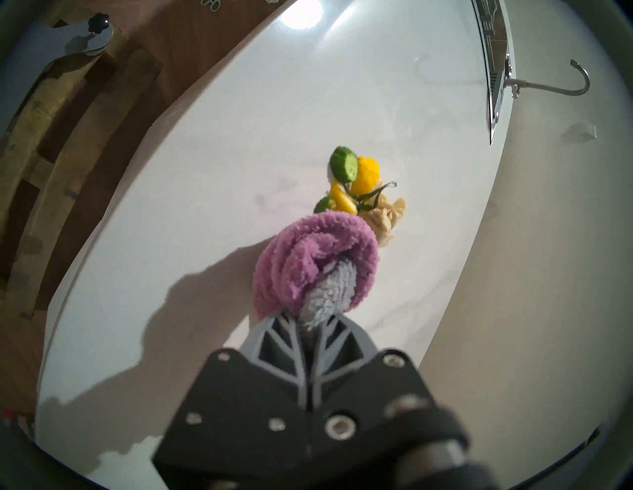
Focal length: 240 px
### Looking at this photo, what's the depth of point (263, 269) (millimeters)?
117 mm

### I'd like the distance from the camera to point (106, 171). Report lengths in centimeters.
66.6 cm

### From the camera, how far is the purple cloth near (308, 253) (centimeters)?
10.0 cm

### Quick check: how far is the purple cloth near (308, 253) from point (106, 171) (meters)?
0.891 m

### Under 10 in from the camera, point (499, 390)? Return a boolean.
false

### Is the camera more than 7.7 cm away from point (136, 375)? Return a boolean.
true

